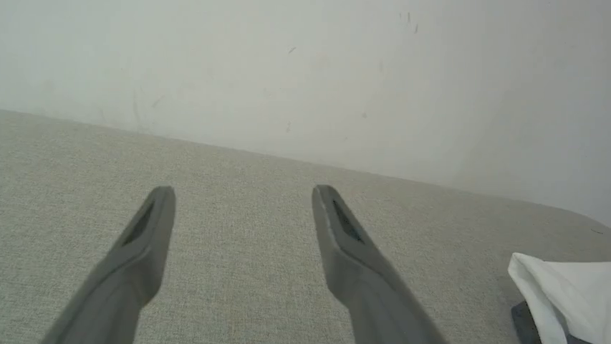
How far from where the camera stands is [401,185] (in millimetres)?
488

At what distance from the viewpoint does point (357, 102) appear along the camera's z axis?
61.1cm

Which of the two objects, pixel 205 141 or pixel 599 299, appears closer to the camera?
pixel 599 299

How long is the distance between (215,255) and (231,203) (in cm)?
7.5

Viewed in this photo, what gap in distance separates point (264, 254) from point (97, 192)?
0.534 feet

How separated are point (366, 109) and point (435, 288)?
1.191 feet

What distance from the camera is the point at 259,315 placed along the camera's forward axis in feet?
0.797

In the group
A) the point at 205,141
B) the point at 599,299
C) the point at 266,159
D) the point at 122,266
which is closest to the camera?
the point at 122,266

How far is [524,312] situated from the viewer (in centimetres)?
31.7

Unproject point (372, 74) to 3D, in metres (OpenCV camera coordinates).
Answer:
(0.109, -0.159, 0.586)

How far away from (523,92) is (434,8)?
0.760ft

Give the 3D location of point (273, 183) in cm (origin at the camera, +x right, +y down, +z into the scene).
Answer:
(-3.8, 1.2, 40.5)

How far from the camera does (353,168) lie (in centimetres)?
68.4

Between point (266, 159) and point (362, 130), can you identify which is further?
point (362, 130)

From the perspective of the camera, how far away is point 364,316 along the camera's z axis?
7.4 cm

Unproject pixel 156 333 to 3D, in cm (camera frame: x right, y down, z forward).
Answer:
(-9.1, 9.9, 21.2)

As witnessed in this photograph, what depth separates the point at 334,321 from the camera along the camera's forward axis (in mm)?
260

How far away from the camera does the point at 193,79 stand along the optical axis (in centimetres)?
54.9

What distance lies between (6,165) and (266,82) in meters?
0.377

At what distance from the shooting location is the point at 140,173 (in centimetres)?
35.1

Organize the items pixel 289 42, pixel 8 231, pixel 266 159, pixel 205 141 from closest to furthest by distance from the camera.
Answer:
pixel 8 231 → pixel 266 159 → pixel 289 42 → pixel 205 141

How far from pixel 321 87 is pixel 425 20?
7.29 inches
